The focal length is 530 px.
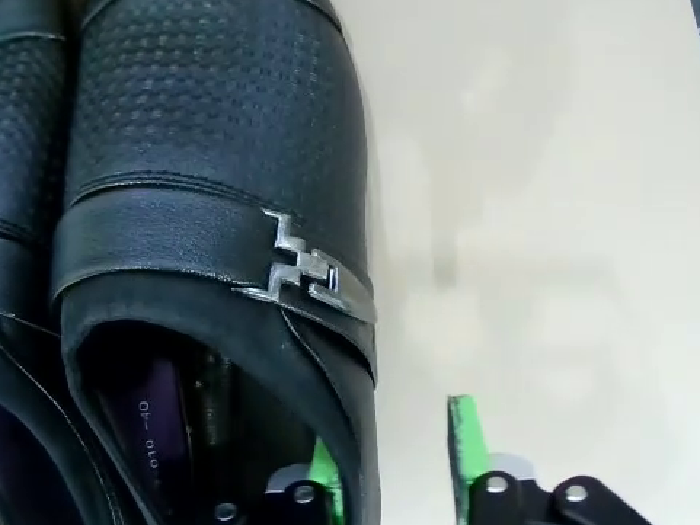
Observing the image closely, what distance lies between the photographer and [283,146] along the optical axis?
5.27 inches

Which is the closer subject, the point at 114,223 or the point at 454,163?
the point at 114,223

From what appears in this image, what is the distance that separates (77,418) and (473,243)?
0.137m

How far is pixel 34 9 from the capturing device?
15.5 centimetres

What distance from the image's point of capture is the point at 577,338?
0.176 metres

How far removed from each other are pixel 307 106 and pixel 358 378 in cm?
7.3

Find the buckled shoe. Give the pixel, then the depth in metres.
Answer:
(217,122), 0.129 metres

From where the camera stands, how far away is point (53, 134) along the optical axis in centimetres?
15.3

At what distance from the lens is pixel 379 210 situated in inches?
7.03

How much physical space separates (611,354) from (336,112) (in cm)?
12.7

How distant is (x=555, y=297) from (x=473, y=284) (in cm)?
2.9

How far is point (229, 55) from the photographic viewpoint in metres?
0.134

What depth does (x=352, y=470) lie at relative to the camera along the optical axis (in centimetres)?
11.3

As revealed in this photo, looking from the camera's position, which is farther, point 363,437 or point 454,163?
point 454,163

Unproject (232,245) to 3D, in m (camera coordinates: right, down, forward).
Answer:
(-0.027, -0.004, 0.121)

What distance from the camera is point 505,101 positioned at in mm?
164

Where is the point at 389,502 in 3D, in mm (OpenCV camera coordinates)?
(16, 97, 200)

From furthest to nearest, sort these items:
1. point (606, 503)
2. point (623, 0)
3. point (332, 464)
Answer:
point (623, 0) → point (332, 464) → point (606, 503)
